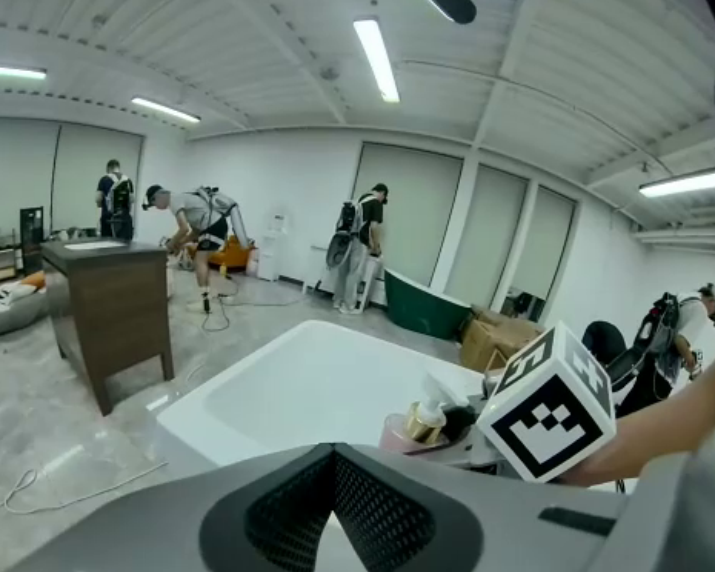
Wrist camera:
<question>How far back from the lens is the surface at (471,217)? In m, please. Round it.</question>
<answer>About 3.4m from the camera.</answer>
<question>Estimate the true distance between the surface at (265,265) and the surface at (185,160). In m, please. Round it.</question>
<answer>It's about 3.5m.</answer>
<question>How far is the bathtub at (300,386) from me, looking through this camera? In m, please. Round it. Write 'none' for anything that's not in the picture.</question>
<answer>Maybe 0.8m.</answer>
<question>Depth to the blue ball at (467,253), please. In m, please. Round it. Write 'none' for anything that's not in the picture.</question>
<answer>none</answer>
